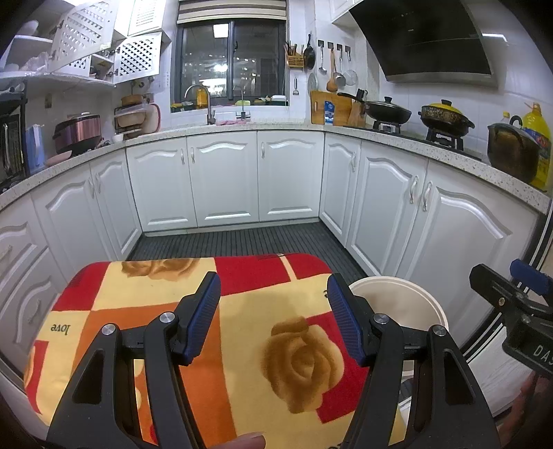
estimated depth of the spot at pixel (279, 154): 1376 mm
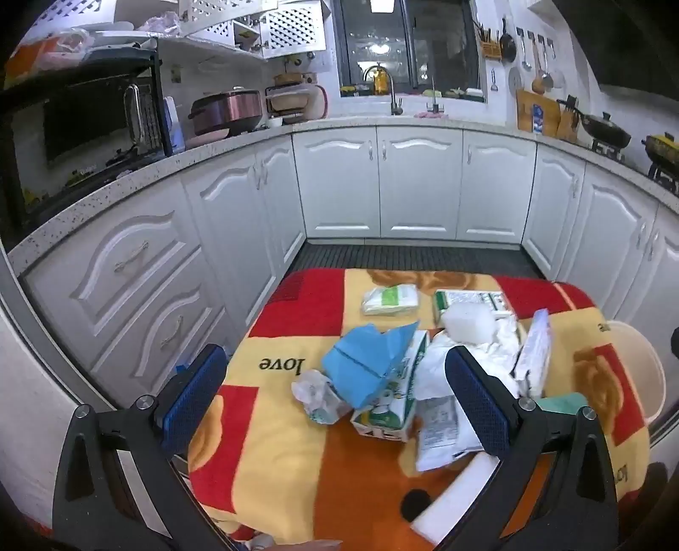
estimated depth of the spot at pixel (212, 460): 194 mm
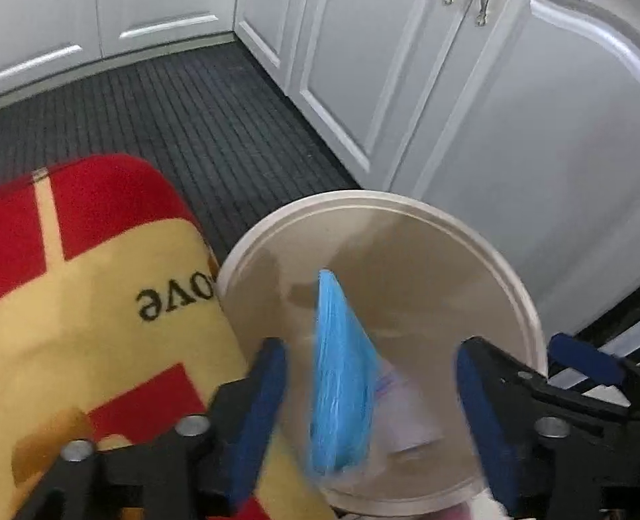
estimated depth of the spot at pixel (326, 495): 216 mm
